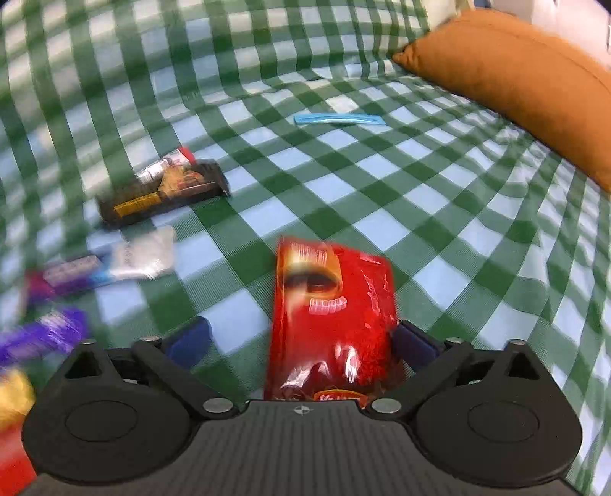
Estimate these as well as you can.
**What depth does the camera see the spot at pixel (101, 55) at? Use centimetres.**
Approx. 21.0 cm

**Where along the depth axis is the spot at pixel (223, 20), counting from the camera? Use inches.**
Approx. 10.7 in

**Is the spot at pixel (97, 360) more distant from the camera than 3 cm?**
Yes

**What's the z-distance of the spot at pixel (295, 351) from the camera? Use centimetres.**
Approx. 11.1 cm

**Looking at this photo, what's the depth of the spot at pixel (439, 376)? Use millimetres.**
Approx. 66 mm

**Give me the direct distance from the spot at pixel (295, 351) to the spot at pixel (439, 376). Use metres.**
Approx. 0.060 m

